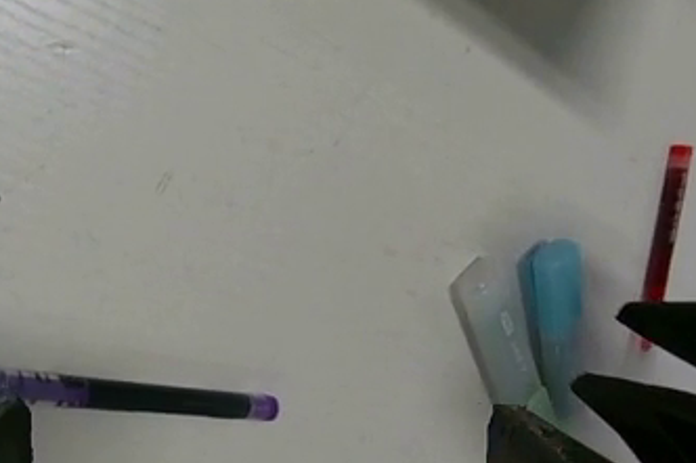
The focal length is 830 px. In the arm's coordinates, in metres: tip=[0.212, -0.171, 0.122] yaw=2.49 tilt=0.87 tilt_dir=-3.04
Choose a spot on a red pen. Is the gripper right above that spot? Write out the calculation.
Red pen: pixel (680, 153)
Spot straight below the gripper: (8, 291)
Offset right in the picture ≈ 0.352 m
Offset up in the picture ≈ 0.010 m
Picture right, in the arm's axes = (cos(yaw), sin(yaw)) = (cos(2.49), sin(2.49)) = (-0.795, 0.606)
Picture up, in the arm's axes = (-sin(yaw), cos(yaw)) = (-0.606, -0.795)
Move = offset right × picture right + offset up × picture up = 0.352 × (-0.795, 0.606) + 0.010 × (-0.606, -0.795) = (-0.286, 0.205) m
New position = tip + move = (0.212, -0.171) + (-0.286, 0.205) = (-0.074, 0.034) m
Distance to move = √((-0.286)² + 0.205²) = 0.352 m
Lined up (within 0.02 m)? 0.352 ≥ 0.02, so no
